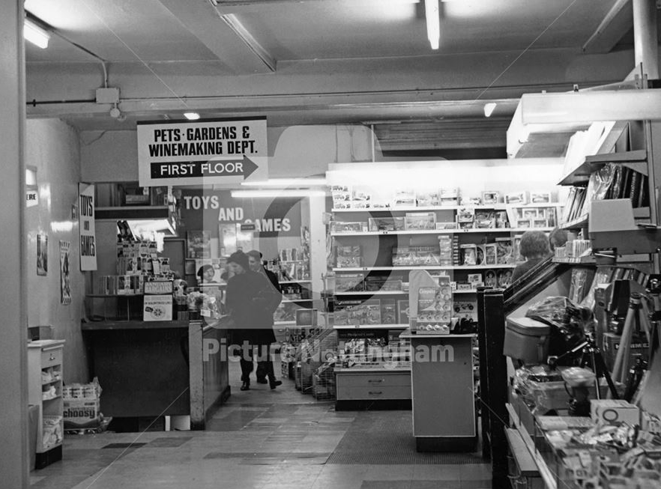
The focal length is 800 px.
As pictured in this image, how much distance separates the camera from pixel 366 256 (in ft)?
32.8

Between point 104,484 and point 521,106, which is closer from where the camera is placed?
point 521,106

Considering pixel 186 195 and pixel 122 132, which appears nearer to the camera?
pixel 122 132

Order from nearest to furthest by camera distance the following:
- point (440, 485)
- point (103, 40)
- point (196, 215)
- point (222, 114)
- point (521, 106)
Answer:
1. point (521, 106)
2. point (440, 485)
3. point (103, 40)
4. point (222, 114)
5. point (196, 215)

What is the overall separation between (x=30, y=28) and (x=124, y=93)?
1688 millimetres

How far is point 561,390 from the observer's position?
3.30 meters

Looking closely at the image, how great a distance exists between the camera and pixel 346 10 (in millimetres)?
6839

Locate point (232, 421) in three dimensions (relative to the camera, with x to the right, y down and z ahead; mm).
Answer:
(-1098, 1994, 8975)

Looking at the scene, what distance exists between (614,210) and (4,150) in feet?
8.65

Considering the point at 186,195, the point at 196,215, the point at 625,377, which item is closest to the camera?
the point at 625,377

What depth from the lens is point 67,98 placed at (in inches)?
333

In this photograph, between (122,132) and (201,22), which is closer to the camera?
(201,22)

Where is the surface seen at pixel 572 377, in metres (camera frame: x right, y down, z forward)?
(0.99, 0.54, 3.27)

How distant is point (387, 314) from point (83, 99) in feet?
14.2

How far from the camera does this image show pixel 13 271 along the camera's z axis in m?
3.34

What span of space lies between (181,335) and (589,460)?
789cm

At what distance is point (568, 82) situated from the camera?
8.27 metres

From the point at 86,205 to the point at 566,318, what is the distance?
787cm

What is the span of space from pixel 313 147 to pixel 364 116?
772mm

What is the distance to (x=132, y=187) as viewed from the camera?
11409 millimetres

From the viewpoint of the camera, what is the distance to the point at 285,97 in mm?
8496

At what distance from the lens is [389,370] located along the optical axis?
9427 mm

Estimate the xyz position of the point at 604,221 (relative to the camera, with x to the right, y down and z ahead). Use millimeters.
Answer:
(1226, -104, 3584)
